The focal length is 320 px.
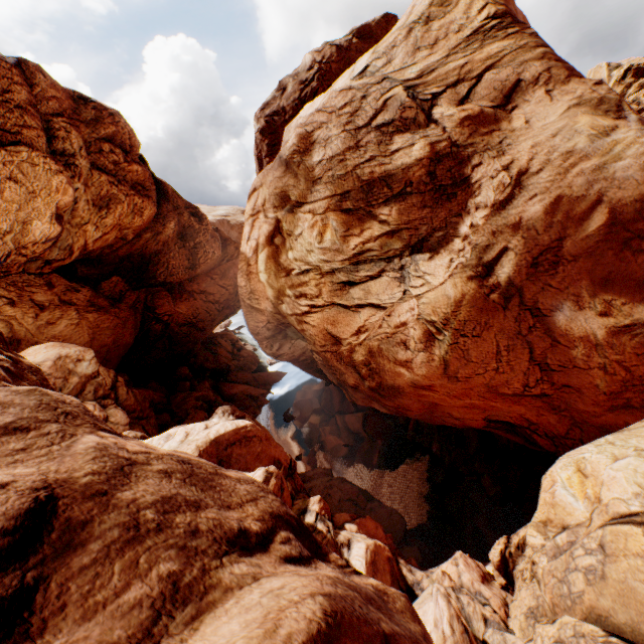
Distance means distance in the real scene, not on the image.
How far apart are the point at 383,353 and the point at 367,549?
28.0 feet

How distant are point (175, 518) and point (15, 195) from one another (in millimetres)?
25000

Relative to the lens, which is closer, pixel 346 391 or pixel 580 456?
pixel 580 456

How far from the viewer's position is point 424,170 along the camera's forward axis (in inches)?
628

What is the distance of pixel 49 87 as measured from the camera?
21422mm

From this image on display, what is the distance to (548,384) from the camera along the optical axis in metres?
14.3

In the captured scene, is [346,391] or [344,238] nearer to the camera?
[344,238]

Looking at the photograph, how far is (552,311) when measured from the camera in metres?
13.9

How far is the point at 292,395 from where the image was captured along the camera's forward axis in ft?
150

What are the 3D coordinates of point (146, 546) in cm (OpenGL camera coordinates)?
(-179, -229, -327)

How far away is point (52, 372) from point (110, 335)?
39.6ft

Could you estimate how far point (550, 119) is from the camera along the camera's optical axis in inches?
589

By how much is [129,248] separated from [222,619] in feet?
109

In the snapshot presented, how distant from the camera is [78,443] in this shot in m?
4.45

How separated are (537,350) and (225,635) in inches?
610

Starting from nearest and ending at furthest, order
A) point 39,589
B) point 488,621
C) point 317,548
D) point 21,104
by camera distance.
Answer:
point 39,589 → point 317,548 → point 488,621 → point 21,104

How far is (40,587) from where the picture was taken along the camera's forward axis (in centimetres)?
262

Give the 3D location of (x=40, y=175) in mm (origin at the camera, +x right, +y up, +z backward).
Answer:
(-17196, 8952, -19688)

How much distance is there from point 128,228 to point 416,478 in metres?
33.5

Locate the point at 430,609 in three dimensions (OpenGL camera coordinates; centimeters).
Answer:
(312, -828, -928)

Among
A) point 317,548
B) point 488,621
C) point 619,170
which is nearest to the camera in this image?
point 317,548

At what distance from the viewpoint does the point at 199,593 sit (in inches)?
121

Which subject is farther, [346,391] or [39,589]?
[346,391]
